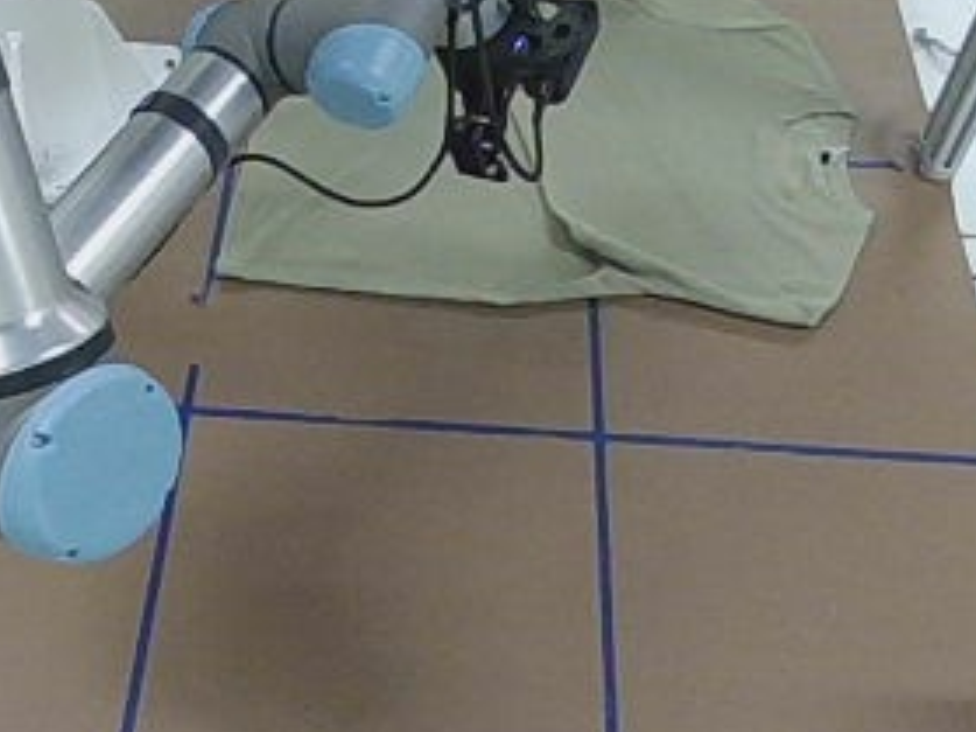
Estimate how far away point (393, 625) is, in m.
1.118
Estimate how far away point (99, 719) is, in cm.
106.9
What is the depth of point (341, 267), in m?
1.344
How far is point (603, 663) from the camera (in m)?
1.100
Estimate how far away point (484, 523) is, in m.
1.181
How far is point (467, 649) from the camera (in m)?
1.105
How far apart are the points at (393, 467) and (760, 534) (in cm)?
34.2
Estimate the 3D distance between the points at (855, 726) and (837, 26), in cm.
93.8
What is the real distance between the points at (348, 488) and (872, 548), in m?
0.478
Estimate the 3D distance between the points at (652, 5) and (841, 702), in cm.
93.5
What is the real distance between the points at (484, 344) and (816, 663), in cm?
43.9
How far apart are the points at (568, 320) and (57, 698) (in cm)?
62.5
